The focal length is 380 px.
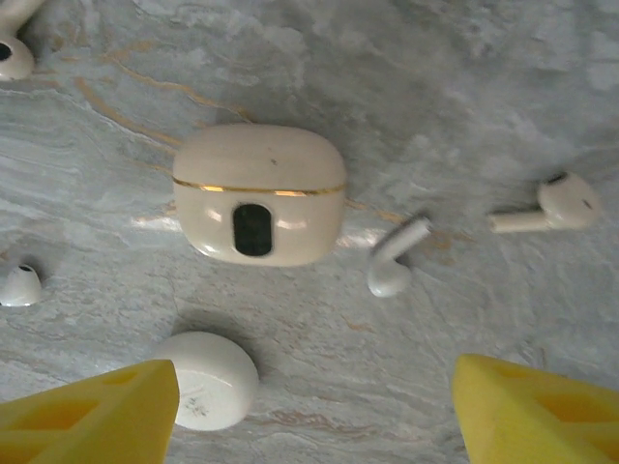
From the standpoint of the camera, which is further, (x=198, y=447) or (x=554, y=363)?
(x=198, y=447)

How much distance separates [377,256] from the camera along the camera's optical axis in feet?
0.448

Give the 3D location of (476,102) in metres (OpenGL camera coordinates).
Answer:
(0.050, 0.039, -0.113)

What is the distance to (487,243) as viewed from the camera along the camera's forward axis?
0.134 meters

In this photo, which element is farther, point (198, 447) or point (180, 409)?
point (198, 447)

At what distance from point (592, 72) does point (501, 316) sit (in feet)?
0.292

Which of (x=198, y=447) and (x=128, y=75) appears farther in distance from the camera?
(x=198, y=447)

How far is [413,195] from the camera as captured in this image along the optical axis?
0.422 ft

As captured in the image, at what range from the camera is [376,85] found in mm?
114

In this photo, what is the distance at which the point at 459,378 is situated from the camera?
9.0 centimetres

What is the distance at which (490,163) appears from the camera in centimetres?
12.1

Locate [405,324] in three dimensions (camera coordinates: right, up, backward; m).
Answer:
(0.038, -0.038, -0.154)

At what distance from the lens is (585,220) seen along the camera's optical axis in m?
0.115

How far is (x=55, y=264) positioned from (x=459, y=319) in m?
0.168

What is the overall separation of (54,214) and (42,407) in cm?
9.9

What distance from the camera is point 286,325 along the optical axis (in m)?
0.160

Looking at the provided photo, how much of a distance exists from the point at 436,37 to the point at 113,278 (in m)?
0.149

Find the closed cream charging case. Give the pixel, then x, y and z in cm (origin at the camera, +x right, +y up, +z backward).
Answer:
(259, 193), at (-1.5, 1.1, -10.8)
